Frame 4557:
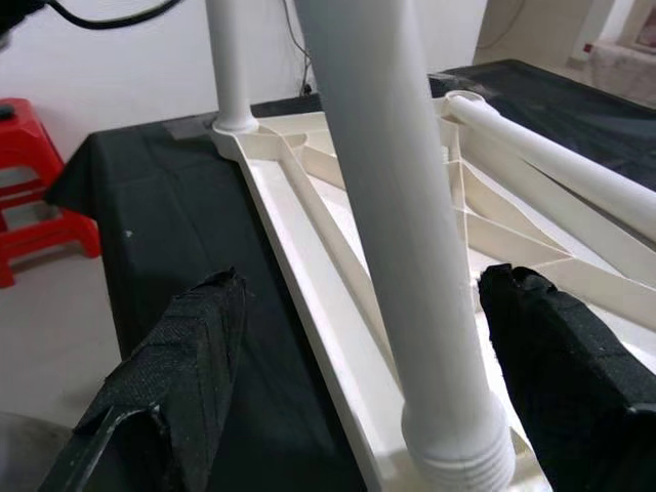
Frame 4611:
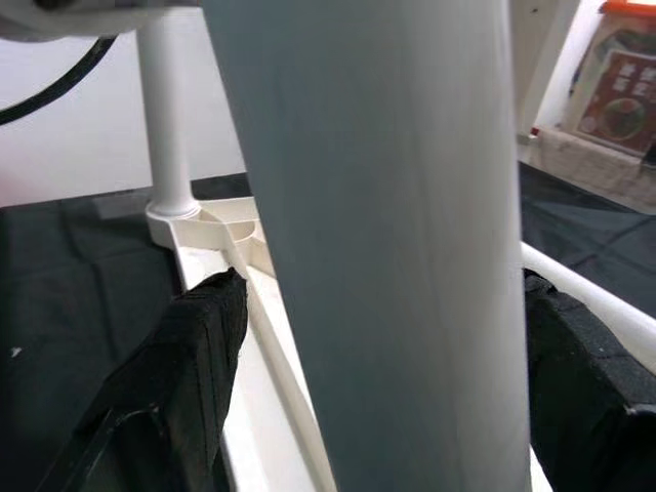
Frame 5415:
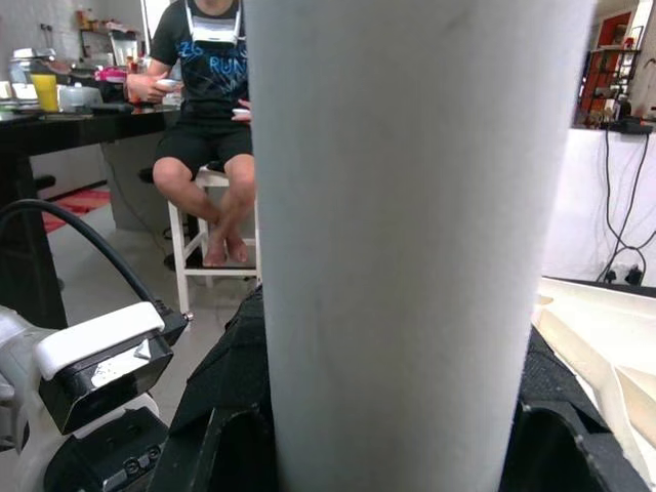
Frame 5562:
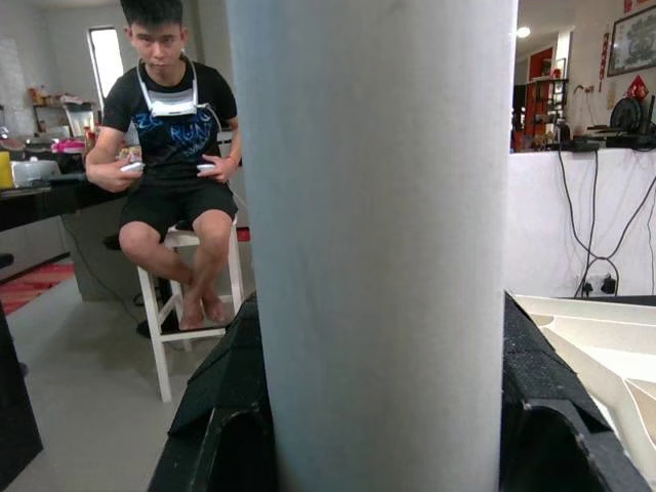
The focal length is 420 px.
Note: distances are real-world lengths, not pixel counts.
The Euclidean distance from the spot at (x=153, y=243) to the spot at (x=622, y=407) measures 128 cm.
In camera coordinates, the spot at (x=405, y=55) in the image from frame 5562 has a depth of 5 cm.
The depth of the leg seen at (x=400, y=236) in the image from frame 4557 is 13 cm.
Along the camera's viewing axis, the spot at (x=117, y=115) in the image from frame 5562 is 125 cm out.
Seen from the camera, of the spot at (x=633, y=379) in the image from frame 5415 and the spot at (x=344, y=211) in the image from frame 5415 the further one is the spot at (x=633, y=379) in the image from frame 5415.
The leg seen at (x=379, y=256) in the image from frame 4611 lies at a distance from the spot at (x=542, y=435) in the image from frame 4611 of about 5 cm.
